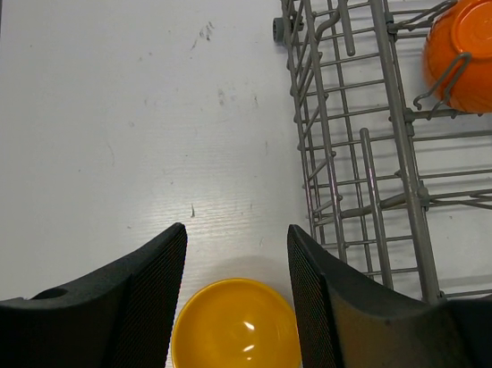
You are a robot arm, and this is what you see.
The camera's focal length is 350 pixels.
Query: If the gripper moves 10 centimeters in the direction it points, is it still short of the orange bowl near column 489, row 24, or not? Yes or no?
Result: Yes
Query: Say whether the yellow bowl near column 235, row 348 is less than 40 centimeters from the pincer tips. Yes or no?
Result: Yes
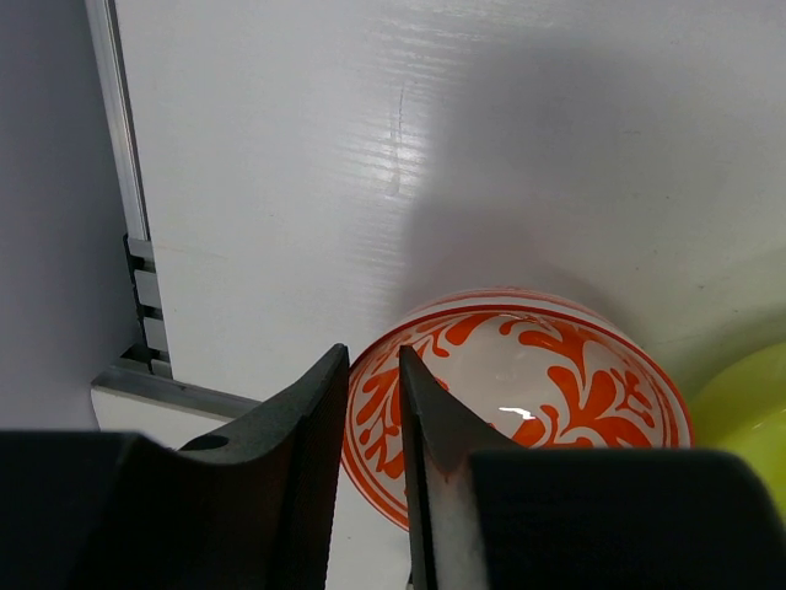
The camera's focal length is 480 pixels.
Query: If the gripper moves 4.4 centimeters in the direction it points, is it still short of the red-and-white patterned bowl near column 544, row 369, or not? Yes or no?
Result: No
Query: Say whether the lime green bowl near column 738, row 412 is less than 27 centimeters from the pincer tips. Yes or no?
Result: Yes
